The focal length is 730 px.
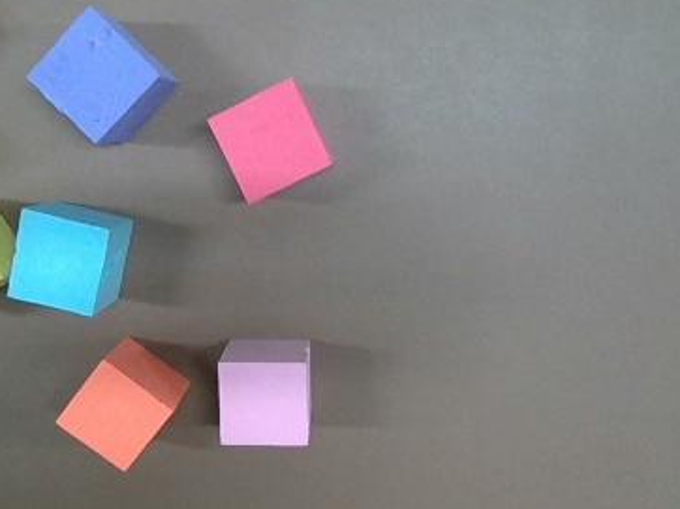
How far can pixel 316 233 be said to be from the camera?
1.722 ft

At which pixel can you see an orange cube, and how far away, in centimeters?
[123, 402], 48.3 centimeters

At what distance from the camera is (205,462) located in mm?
555

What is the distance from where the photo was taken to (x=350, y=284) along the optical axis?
0.53m

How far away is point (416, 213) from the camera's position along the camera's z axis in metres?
0.52

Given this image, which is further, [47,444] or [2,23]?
[47,444]

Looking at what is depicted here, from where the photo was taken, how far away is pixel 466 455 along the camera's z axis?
1.807 ft

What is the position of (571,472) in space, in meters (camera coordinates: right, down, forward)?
(0.178, 0.168, 0.552)

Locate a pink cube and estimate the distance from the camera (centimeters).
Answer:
(265, 393), 48.0 centimeters

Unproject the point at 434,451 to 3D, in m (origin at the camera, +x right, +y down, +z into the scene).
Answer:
(0.072, 0.151, 0.551)

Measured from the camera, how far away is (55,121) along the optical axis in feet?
1.69

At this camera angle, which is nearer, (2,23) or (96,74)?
(96,74)

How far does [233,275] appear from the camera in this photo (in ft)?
1.74

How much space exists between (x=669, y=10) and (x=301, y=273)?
308mm

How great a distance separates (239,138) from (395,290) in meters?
0.16

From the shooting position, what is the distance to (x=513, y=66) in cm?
50.5

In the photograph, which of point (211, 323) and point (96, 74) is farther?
point (211, 323)

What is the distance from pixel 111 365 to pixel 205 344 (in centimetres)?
7.9

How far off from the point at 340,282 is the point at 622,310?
20.7cm
